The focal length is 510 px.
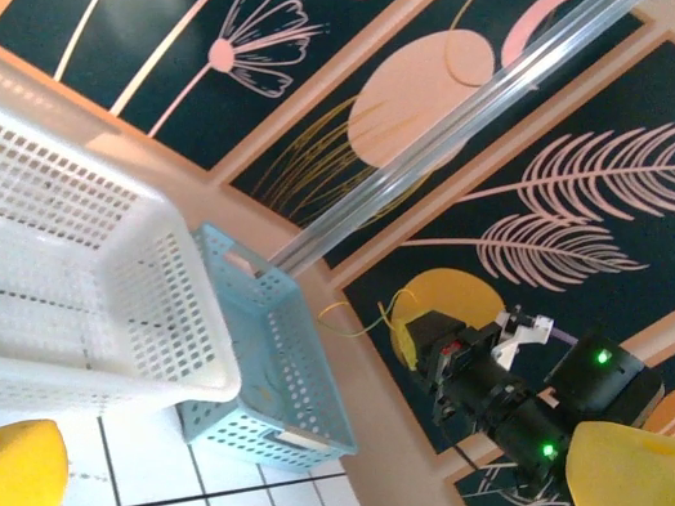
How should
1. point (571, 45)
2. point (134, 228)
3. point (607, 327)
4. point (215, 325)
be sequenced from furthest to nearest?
1. point (571, 45)
2. point (607, 327)
3. point (134, 228)
4. point (215, 325)

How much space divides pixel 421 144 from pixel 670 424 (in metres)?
0.522

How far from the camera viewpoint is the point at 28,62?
486mm

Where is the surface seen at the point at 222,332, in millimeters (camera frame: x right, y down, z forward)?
(-110, 76, 478)

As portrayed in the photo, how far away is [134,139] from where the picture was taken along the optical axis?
2.005 feet

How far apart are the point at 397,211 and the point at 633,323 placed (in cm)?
38.6

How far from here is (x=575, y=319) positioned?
708 mm

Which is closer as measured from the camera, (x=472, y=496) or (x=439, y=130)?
(x=472, y=496)

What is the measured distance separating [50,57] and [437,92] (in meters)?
0.537

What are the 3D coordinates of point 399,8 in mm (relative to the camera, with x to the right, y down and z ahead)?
(78, -306, 645)

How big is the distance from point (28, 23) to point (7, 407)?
1.144ft

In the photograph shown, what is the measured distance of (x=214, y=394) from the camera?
1.335 ft

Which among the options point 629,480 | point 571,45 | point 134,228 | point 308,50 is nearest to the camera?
point 629,480

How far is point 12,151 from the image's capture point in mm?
441

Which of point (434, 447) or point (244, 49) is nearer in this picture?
point (244, 49)

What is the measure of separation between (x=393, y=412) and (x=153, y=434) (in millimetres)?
415

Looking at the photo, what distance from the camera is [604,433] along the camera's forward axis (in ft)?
0.288

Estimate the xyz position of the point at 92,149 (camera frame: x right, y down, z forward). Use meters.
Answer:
(-0.293, -0.123, 0.592)

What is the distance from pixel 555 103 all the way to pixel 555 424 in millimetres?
560

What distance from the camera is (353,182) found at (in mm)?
874

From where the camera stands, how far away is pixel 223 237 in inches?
26.68

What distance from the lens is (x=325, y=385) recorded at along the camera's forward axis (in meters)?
0.671

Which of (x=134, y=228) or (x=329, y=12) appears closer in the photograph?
(x=134, y=228)
